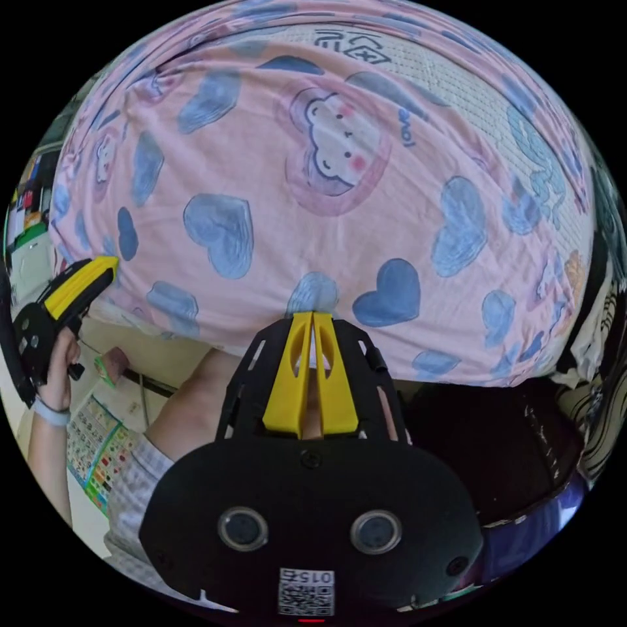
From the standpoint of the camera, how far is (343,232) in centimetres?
9.7

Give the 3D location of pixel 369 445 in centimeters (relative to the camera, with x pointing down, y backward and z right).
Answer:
(3.9, -4.8, 1.7)

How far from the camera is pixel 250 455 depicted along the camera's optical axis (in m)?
0.044

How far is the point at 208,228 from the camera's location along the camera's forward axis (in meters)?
0.098

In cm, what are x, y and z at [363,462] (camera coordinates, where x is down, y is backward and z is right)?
(4.2, -4.3, 1.4)

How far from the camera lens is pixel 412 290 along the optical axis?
0.378ft

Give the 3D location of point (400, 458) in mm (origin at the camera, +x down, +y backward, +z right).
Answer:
(43, -43, 26)

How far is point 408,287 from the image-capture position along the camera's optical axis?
0.114m

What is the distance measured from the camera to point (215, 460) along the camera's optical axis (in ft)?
0.135

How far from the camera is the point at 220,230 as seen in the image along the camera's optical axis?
3.89 inches

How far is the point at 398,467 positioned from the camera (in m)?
0.041

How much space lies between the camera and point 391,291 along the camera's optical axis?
11.8cm
